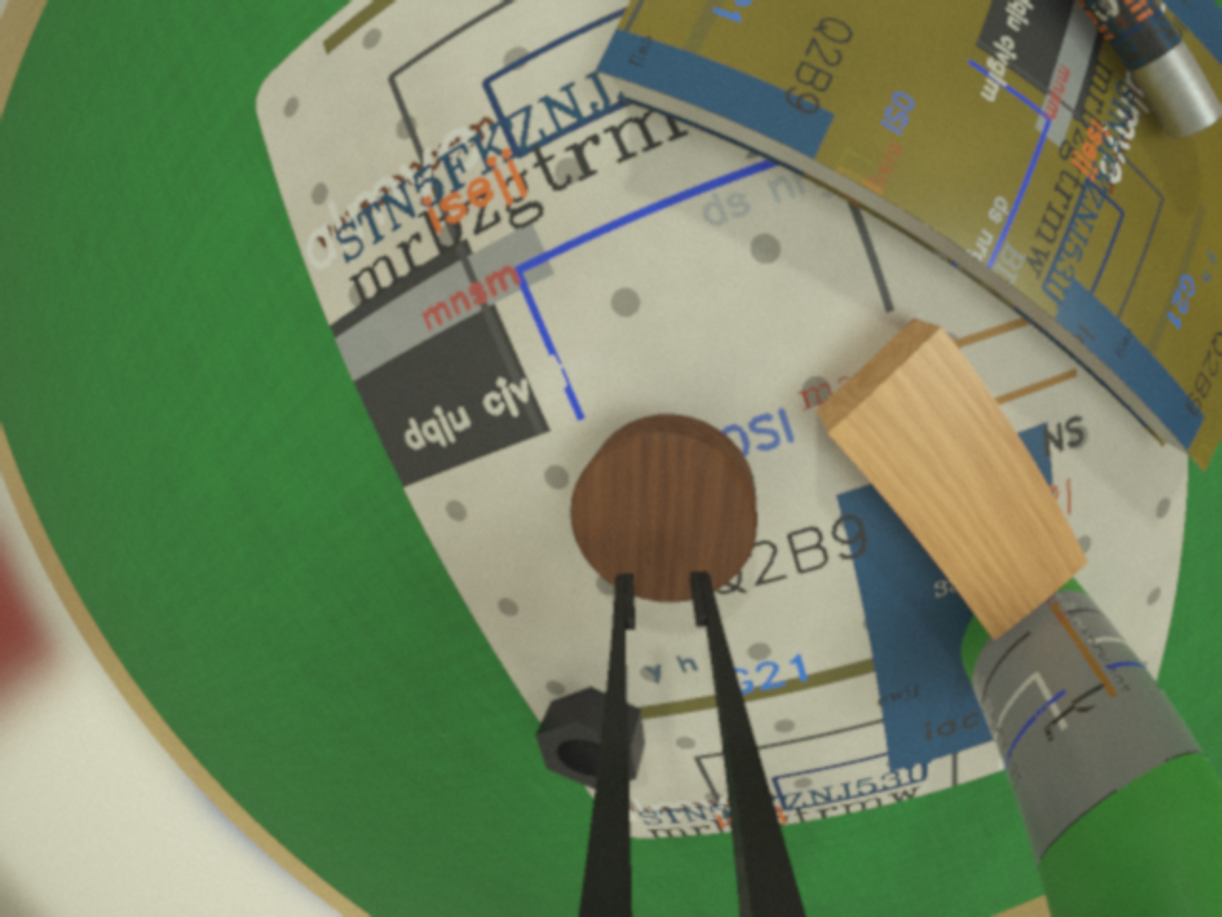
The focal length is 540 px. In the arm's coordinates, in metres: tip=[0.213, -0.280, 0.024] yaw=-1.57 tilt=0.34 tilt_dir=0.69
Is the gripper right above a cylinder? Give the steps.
Cylinder: at (665, 507)
Going straight down, the gripper lands at: (671, 542)
Gap right in the picture ≈ -0.002 m
Gap up in the picture ≈ 0.011 m
Picture right, in the arm's axes = (cos(yaw), sin(yaw)) = (cos(-1.57), sin(-1.57)) = (0.001, -1.000)
Picture up, in the arm's axes = (-sin(yaw), cos(yaw)) = (1.000, 0.001)
Move = gap right * picture right + gap up * picture up = -0.002 * (0.001, -1.000) + 0.011 * (1.000, 0.001) = (0.011, 0.002) m
Goal = tip + move = (0.213, -0.280) + (0.011, 0.002) = (0.224, -0.278) m
Distance to move = sqrt(0.011^2 + 0.002^2) = 0.011 m
Lined up (within 0.02 m)? 0.011 < 0.02, so yes
